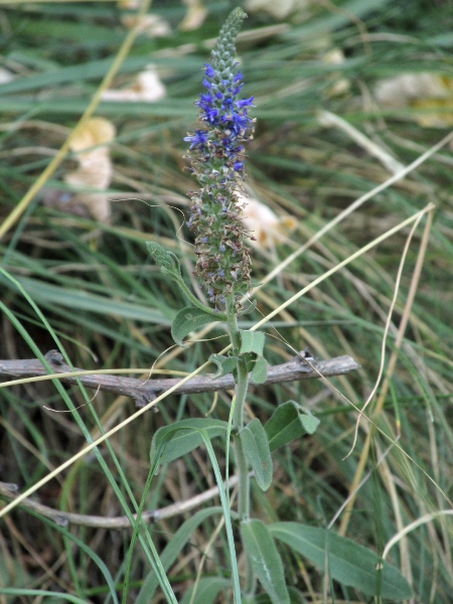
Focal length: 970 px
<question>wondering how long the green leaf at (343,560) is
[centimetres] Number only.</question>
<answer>4.9</answer>
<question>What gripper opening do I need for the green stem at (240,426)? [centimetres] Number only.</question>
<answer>0.3</answer>
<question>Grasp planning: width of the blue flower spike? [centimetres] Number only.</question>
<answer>1.5</answer>
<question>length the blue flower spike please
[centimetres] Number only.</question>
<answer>8.2</answer>
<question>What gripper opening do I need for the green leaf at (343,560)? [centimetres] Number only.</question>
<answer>1.3</answer>
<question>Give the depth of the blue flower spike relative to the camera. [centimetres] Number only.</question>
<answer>27.0</answer>
